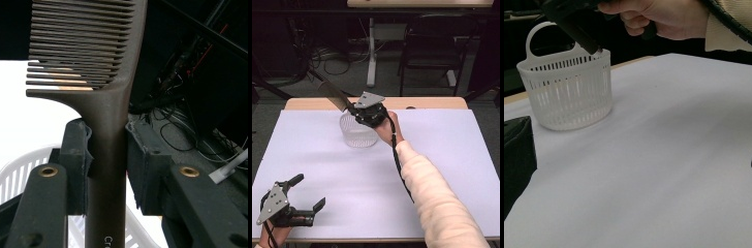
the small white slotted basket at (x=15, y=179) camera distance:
6.4 inches
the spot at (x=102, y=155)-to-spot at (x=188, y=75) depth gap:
65.7 inches
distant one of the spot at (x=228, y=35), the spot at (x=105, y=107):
The spot at (x=228, y=35)
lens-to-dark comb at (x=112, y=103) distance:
3.6 inches
